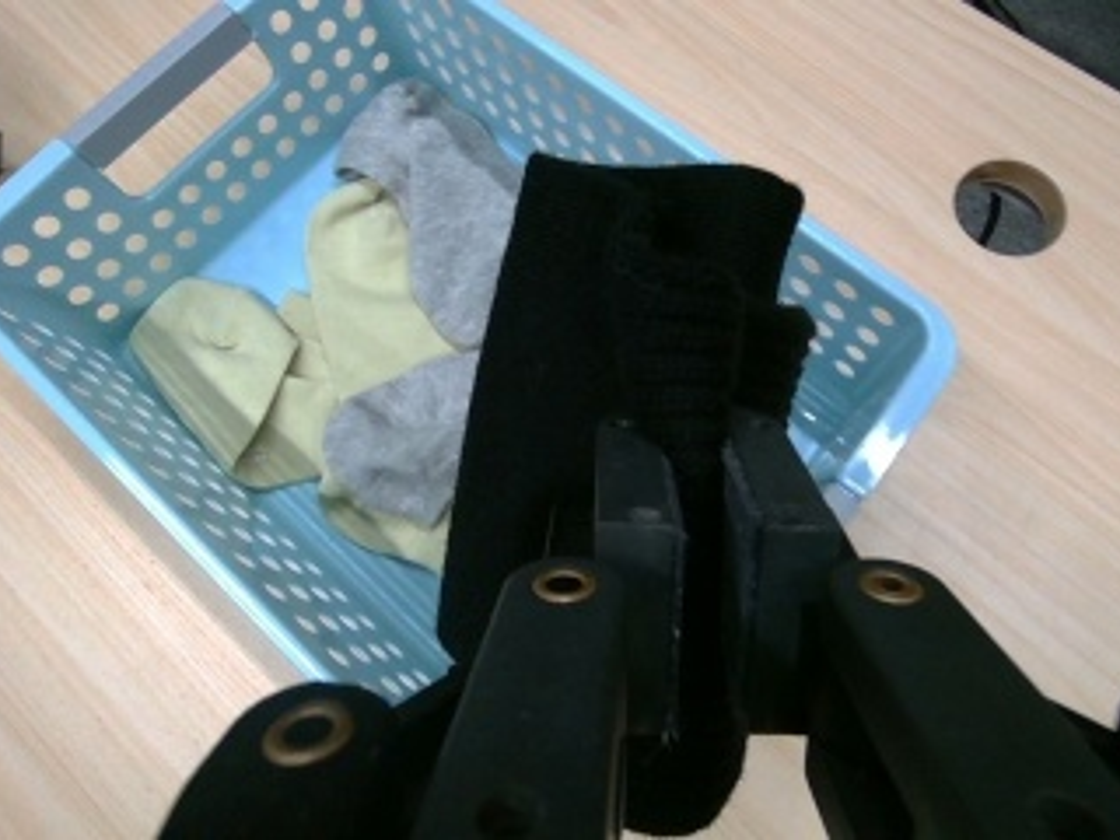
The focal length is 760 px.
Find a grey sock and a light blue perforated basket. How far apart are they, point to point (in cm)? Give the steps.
Grey sock: pixel (393, 428), depth ≈ 29.7 cm
Light blue perforated basket: pixel (64, 253), depth ≈ 29.2 cm
Difference in the image plane ≈ 14.3 cm
Depth difference = 29.7 − 29.2 = 0.5 cm
Straight-line distance = √(difference in the image plane² + depth difference²) = √(14.3² + 0.5²) = 14.3 cm
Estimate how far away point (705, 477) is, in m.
0.094
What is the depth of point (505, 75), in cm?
31.1
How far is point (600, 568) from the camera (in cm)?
7.4
